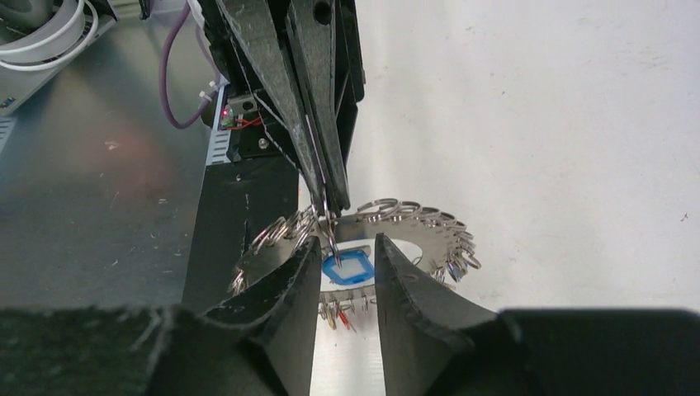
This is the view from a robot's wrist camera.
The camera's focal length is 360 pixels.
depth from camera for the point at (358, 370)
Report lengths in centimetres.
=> I'd estimate 33.6 cm.
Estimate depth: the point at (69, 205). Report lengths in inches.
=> 18.4 in, roughly.
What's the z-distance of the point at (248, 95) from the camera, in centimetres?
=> 20.4 cm, roughly.
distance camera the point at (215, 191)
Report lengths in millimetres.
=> Roughly 449 mm from the viewpoint.
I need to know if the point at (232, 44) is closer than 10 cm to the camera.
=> Nope.
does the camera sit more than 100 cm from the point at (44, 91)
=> Nope.
